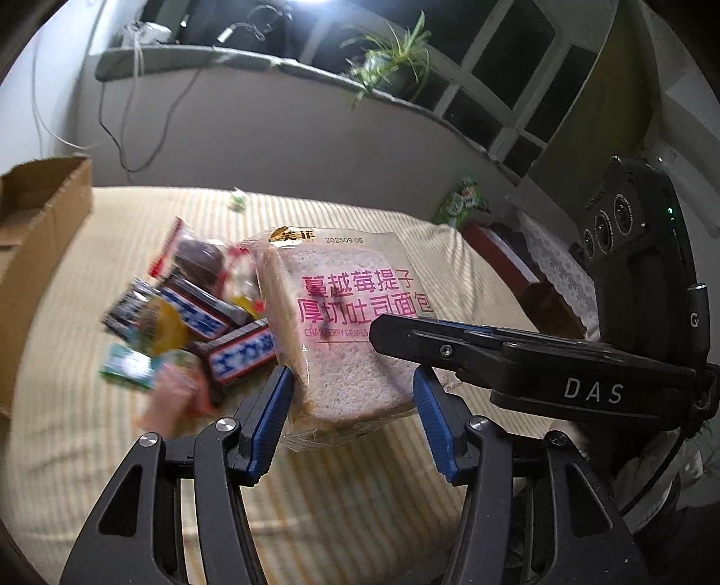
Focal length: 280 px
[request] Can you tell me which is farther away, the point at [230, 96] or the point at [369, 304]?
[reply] the point at [230, 96]
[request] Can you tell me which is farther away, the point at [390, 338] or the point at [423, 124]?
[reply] the point at [423, 124]
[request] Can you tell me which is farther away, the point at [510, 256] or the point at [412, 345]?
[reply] the point at [510, 256]
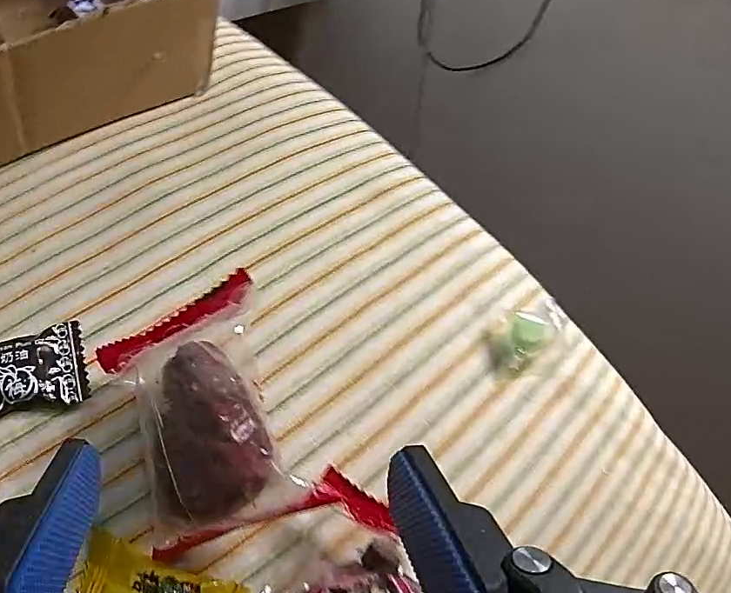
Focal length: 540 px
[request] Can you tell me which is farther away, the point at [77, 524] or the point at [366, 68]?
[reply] the point at [366, 68]
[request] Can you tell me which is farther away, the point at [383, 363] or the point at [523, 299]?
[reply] the point at [523, 299]
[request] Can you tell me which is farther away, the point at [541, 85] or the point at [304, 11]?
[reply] the point at [304, 11]
